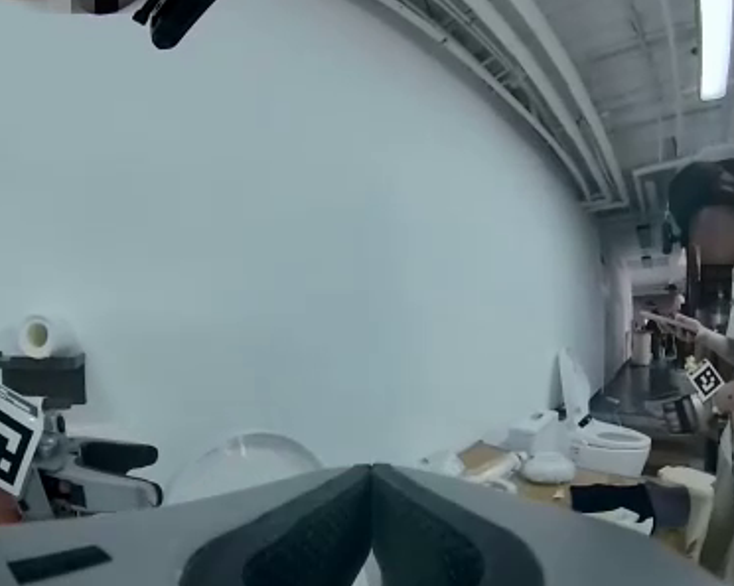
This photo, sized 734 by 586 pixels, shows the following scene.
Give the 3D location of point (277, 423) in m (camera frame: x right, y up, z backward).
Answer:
(-0.218, -0.312, -0.658)

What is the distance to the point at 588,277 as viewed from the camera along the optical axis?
2.83 m

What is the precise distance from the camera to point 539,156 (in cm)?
211.9

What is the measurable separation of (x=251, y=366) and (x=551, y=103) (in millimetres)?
2177

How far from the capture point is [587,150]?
6.516 feet

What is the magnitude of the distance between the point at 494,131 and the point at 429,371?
148.8 cm

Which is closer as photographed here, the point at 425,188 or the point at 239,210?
the point at 239,210

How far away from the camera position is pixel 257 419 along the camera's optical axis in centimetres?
63.1

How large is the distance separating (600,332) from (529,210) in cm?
254.7

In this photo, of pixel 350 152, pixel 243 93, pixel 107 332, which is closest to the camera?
pixel 107 332

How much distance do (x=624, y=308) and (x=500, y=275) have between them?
198.13 inches

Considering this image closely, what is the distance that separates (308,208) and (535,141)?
2261 mm

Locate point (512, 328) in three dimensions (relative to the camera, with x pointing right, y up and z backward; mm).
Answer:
(761, -178, -1455)

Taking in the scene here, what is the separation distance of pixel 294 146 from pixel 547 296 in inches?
72.67

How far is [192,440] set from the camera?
1.753 ft

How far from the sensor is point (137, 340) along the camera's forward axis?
1.642ft

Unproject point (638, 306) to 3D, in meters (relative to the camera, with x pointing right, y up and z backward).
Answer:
(5.068, -0.158, -4.404)

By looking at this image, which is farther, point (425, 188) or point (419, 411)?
point (425, 188)

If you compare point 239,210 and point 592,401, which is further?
point 592,401

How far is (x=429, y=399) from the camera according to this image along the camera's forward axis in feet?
3.28

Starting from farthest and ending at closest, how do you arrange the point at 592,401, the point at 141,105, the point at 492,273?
the point at 592,401 > the point at 492,273 > the point at 141,105

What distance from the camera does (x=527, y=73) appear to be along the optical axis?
135.1 cm

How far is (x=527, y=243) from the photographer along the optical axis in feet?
5.58
